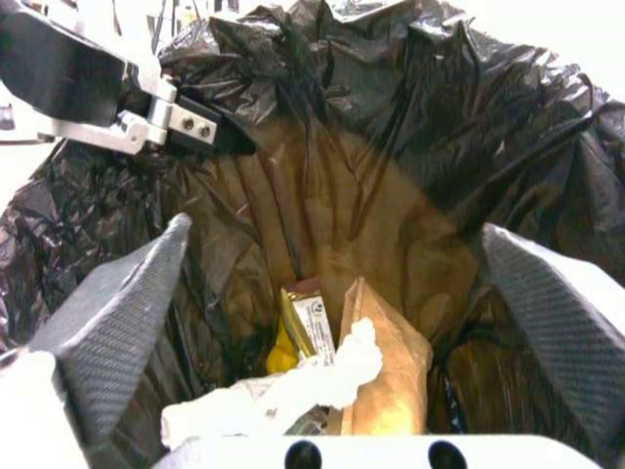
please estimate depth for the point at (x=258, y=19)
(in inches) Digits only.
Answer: 6.8
